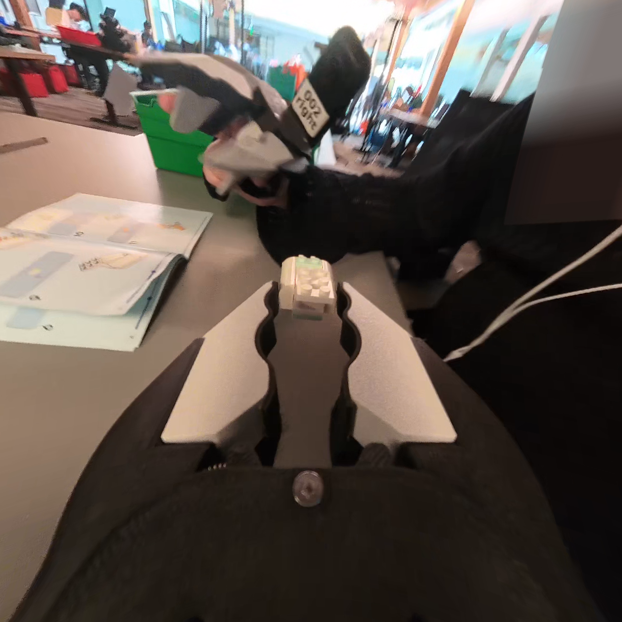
Operator: How much distance separates the camera from the point at (607, 420) in meters? Answer in JSON.
Robot: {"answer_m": 0.140}
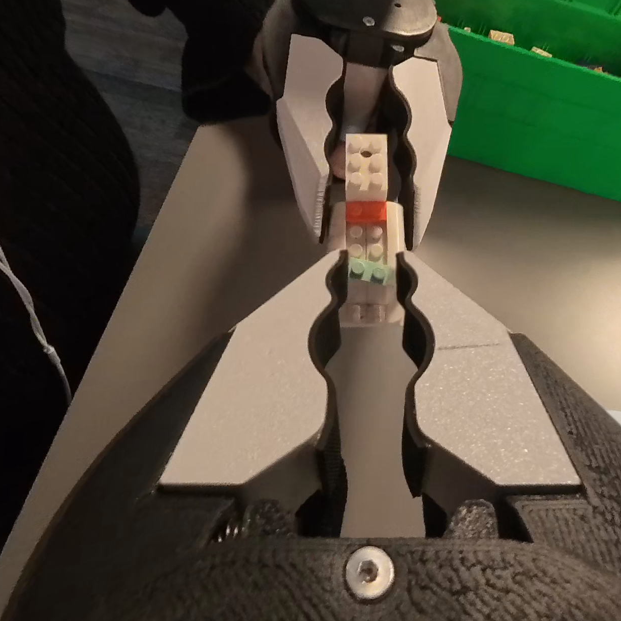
Operator: How much distance separates the camera from the point at (190, 298) in meters? Answer in JSON.
Robot: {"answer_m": 0.258}
